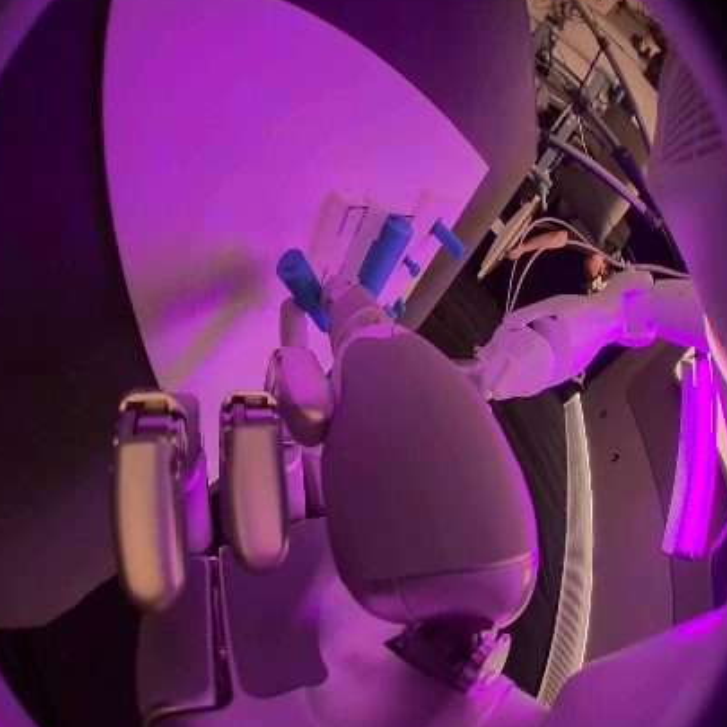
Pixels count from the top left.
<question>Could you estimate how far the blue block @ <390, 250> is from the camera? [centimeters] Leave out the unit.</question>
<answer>16.3</answer>
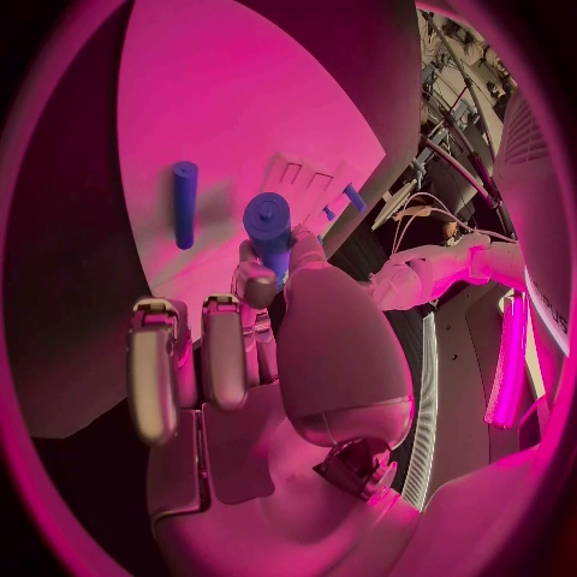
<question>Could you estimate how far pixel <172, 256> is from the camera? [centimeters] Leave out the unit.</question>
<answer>11.6</answer>
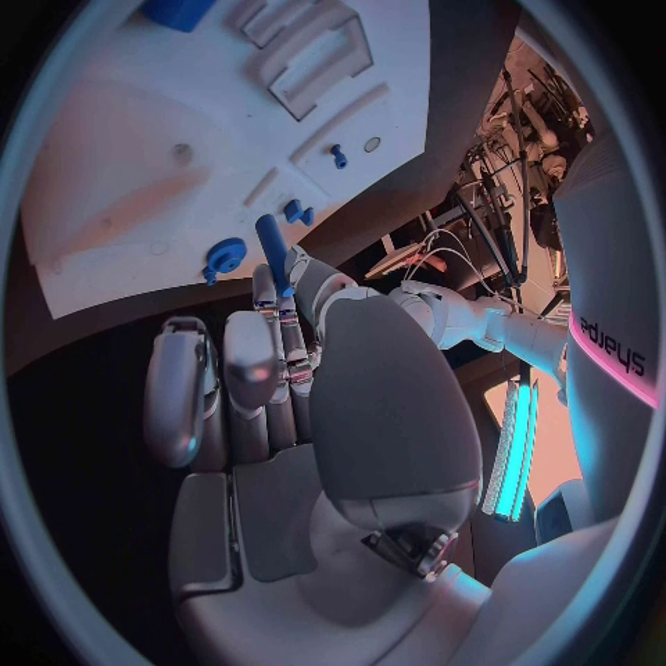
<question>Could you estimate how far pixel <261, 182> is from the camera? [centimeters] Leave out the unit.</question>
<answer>16.9</answer>
